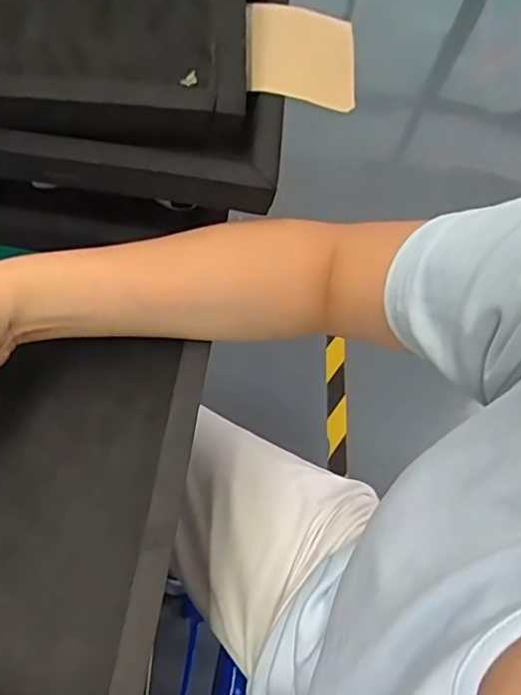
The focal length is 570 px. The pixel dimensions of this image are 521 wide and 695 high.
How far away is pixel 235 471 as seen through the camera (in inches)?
22.74

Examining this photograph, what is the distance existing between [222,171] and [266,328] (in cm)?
10.2

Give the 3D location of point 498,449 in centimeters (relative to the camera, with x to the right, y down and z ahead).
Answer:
(9.6, 4.6, 25.0)

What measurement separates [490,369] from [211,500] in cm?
35.6

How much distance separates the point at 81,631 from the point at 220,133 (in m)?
0.31

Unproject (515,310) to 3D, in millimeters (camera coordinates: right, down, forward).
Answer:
(105, -12, 267)

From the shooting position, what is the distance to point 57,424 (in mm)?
359

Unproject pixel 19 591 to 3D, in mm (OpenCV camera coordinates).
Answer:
(-140, 142, 297)

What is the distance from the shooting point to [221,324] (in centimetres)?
38.1

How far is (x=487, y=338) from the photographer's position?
0.28 m

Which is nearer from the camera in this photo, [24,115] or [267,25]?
[24,115]

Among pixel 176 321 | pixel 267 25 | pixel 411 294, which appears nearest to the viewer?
pixel 411 294

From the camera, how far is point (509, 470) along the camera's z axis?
239mm

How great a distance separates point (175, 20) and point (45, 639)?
15.92 inches

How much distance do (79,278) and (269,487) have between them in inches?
12.69

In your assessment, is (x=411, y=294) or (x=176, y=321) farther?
(x=176, y=321)

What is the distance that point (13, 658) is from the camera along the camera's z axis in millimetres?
276

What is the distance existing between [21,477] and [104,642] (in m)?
0.11

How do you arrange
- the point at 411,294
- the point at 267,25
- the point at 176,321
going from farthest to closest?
the point at 267,25 > the point at 176,321 > the point at 411,294

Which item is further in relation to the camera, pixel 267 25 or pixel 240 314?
pixel 267 25

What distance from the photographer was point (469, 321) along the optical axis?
0.963 feet

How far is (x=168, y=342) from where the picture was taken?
15.35 inches

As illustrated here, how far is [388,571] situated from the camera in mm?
272
